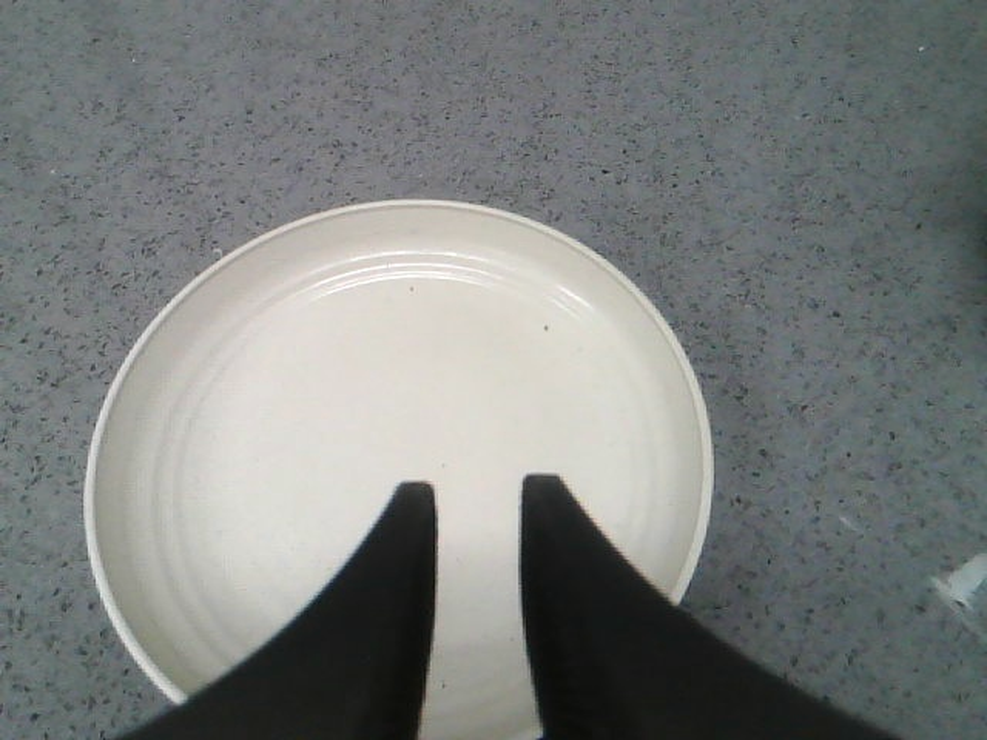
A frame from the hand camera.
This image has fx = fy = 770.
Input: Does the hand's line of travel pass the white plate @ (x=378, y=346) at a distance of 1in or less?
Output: No.
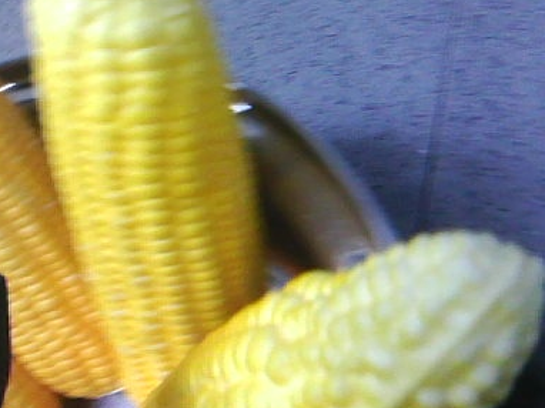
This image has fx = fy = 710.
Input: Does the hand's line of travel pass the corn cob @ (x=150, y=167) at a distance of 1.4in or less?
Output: Yes.
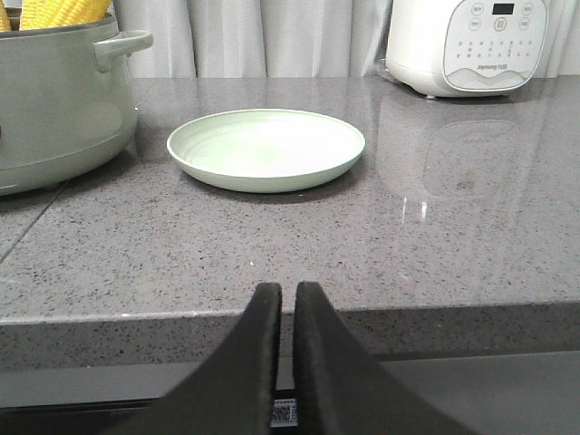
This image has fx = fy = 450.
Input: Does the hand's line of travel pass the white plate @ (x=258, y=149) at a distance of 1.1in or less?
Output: No.
